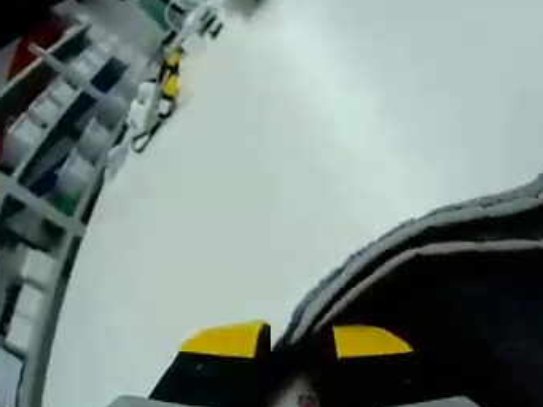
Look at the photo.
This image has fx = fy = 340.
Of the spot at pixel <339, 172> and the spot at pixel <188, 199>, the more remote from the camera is the spot at pixel <188, 199>.
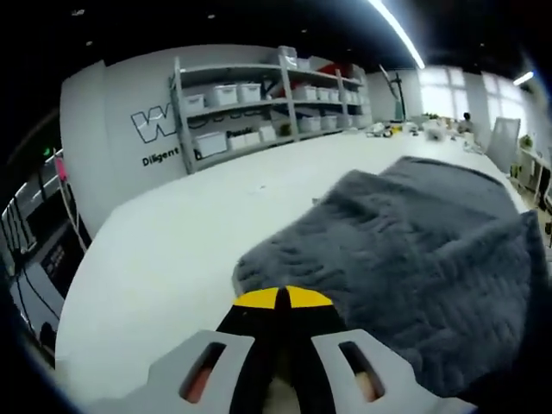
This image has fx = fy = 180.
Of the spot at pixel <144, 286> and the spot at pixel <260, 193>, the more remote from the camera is the spot at pixel <260, 193>.
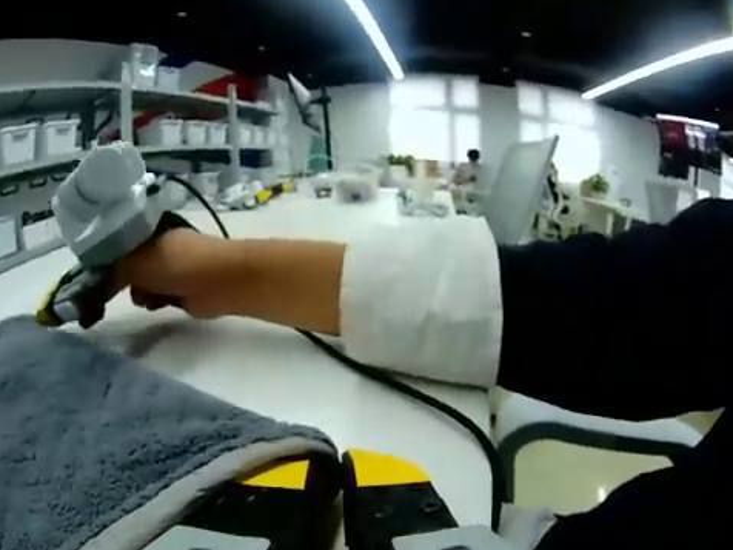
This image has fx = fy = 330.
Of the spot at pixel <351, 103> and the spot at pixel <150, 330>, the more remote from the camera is the spot at pixel <351, 103>.
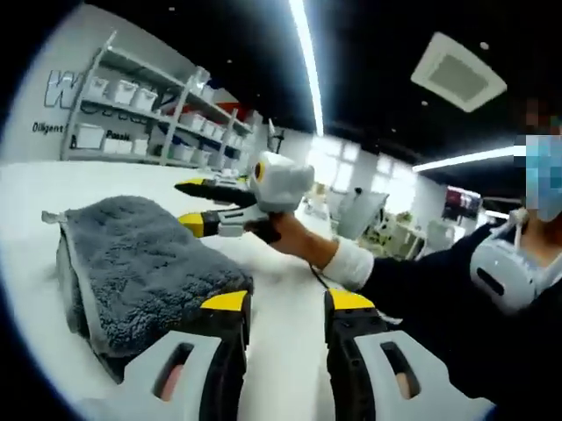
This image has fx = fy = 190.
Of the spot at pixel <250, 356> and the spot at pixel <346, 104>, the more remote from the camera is the spot at pixel <346, 104>.
